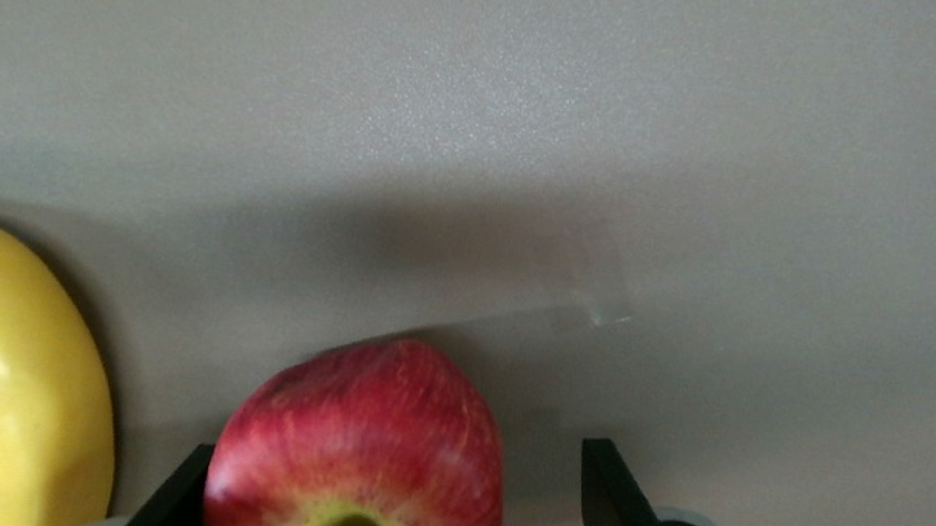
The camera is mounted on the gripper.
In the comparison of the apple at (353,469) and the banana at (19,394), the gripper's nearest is the apple.
